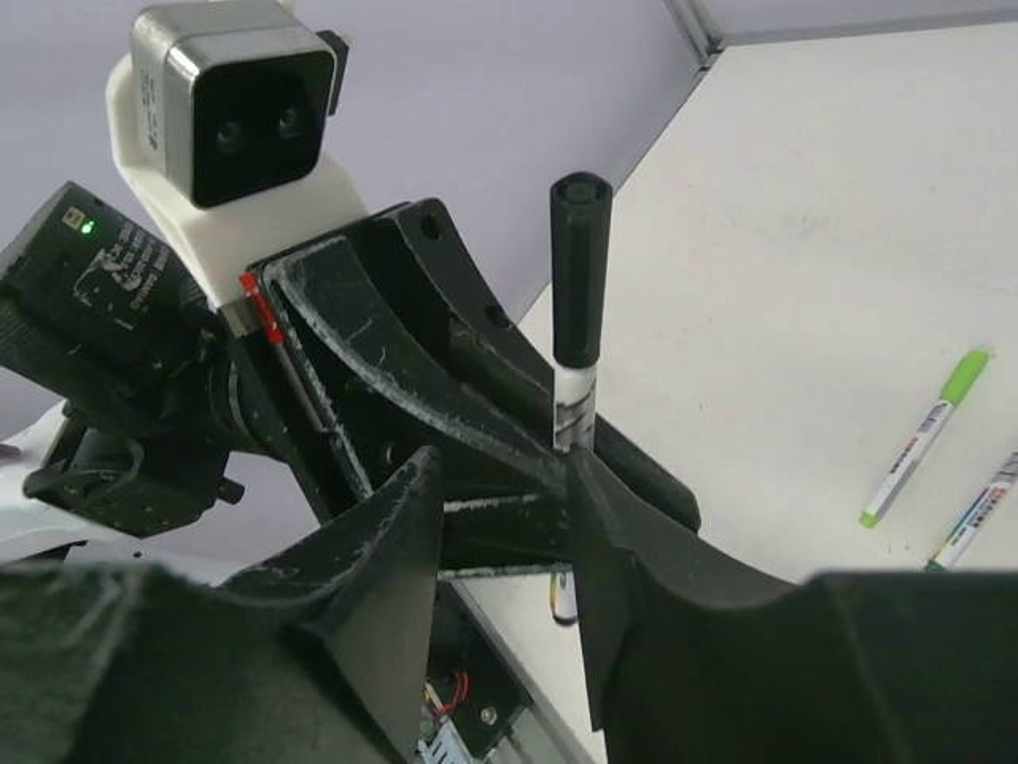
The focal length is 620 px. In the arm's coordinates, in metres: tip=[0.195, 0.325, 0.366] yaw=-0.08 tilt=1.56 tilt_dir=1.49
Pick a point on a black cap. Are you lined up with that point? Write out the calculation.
Black cap: at (581, 198)
Spot straight below the gripper: (527, 474)
Gap right in the image ≈ 0.046 m
Gap up in the image ≈ 0.024 m
Image right, in the arm's axes = (cos(yaw), sin(yaw)) = (cos(-0.08), sin(-0.08)) = (0.997, -0.080)
Image up, in the arm's axes = (-sin(yaw), cos(yaw)) = (0.080, 0.997)
Move = gap right × image right + gap up × image up = 0.046 × (0.997, -0.080) + 0.024 × (0.080, 0.997) = (0.048, 0.020) m
New position = tip + move = (0.195, 0.325) + (0.048, 0.020) = (0.243, 0.345) m
Distance to move = √(0.048² + 0.020²) = 0.052 m
Lined up (within 0.02 m)? 0.052 ≥ 0.02, so no
